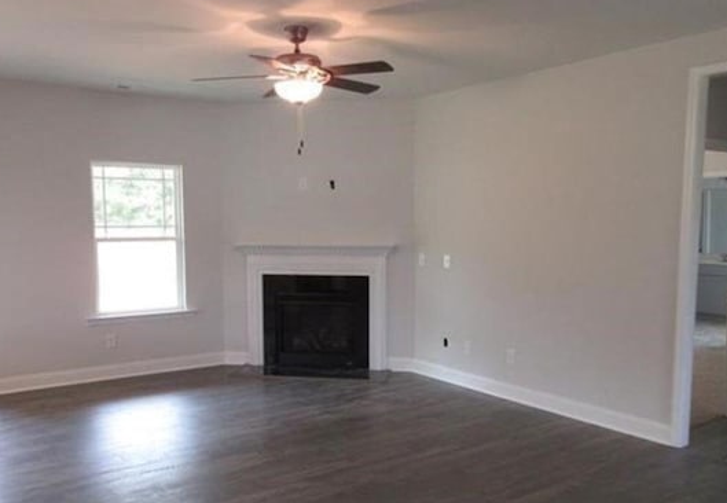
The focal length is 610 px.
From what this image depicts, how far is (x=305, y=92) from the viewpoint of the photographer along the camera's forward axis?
348 centimetres

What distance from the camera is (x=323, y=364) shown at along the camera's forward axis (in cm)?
607

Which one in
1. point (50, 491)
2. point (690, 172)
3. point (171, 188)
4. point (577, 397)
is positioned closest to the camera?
point (50, 491)

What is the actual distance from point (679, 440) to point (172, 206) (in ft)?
15.7

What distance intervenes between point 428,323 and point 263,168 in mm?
2270

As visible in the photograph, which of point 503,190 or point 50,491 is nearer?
point 50,491

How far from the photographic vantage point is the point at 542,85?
15.8 ft

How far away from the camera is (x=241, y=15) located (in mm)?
3423

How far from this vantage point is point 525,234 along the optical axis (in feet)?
16.3

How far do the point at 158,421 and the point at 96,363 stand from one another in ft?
5.11

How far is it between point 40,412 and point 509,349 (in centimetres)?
380

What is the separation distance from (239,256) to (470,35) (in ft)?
11.1

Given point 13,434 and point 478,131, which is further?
point 478,131

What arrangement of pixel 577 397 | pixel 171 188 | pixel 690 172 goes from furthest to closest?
pixel 171 188
pixel 577 397
pixel 690 172

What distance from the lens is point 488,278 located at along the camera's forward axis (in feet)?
17.4

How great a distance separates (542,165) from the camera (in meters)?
4.83

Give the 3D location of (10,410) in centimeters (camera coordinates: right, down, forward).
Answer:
(-278, 125, 471)

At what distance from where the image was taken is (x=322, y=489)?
337 centimetres

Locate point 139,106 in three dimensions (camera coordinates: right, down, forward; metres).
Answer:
(-2.13, -1.38, 5.75)

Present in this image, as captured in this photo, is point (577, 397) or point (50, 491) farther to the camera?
point (577, 397)

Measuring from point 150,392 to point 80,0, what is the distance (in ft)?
10.9

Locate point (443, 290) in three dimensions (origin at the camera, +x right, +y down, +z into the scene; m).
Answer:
(0.76, 0.37, 5.77)

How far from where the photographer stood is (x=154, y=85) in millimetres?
5308
